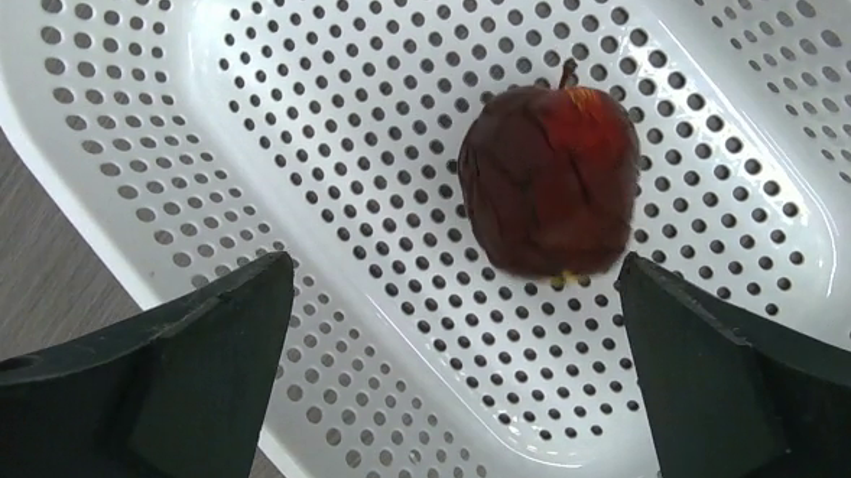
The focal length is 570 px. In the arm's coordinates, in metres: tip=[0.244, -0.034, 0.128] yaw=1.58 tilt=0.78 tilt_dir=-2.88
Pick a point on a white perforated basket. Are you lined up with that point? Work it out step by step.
White perforated basket: pixel (172, 32)
Where the gripper would land if lowered straight down: (497, 233)
Gap right in the picture ≈ -0.162 m
Gap up in the picture ≈ 0.082 m
Picture right, in the arm's axes = (cos(yaw), sin(yaw)) = (cos(1.58), sin(1.58)) = (-0.009, 1.000)
Picture up, in the arm's axes = (-sin(yaw), cos(yaw)) = (-1.000, -0.009)
Move = gap right * picture right + gap up * picture up = -0.162 * (-0.009, 1.000) + 0.082 * (-1.000, -0.009) = (-0.081, -0.163) m
Target = tip + move = (0.244, -0.034) + (-0.081, -0.163) = (0.163, -0.197) m
Distance to move = sqrt((-0.081)^2 + (-0.163)^2) = 0.182 m
Lined up (within 0.02 m)? 0.182 >= 0.02, so no
